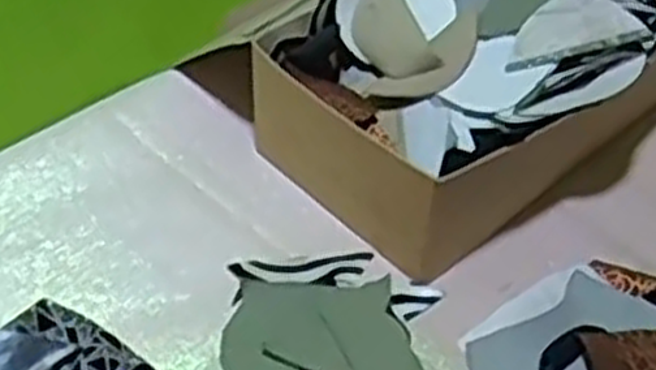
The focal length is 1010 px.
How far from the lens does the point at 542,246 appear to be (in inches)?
30.15

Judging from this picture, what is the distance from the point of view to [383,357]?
688mm

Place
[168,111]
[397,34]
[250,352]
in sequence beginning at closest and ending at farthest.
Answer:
[250,352]
[397,34]
[168,111]

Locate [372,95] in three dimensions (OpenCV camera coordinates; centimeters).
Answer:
(3.4, -6.8, 77.1)

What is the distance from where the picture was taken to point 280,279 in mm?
738

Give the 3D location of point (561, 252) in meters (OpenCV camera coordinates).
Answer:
(0.177, 0.051, 0.758)

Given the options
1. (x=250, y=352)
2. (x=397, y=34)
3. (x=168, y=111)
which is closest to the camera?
(x=250, y=352)

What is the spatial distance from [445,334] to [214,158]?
0.245 meters

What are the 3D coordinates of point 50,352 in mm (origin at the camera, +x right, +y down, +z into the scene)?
(-158, 96, 599)

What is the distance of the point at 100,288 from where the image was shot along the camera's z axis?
0.743 m

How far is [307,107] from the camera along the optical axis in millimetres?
720

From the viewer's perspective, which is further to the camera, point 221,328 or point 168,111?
point 168,111

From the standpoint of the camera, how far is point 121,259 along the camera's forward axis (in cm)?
76.2

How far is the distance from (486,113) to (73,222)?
31.8 centimetres

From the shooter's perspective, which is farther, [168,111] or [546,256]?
[168,111]

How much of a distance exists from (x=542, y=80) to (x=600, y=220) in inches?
5.16

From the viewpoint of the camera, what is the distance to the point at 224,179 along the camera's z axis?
811 millimetres

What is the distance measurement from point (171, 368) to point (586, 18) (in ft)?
1.271

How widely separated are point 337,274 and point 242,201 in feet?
0.344

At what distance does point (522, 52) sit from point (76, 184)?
0.356 meters

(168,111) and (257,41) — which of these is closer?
(257,41)

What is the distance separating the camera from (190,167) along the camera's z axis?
2.685 feet

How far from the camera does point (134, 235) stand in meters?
0.775
